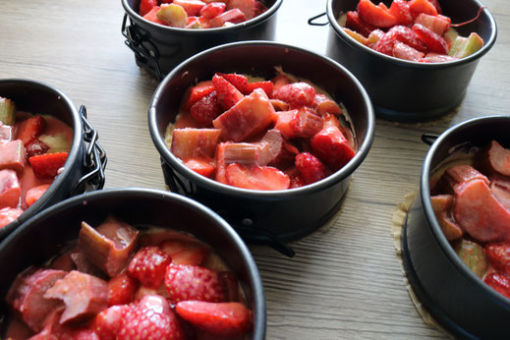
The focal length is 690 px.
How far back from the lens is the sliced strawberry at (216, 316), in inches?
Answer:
11.4in
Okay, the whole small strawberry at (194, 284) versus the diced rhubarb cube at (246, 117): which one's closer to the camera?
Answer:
The whole small strawberry
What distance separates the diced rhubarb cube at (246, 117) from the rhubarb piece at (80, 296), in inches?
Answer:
5.2in
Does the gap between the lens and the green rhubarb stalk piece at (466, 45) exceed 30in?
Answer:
No
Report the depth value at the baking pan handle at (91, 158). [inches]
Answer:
14.5in
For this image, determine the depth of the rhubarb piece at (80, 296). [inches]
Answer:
11.8in
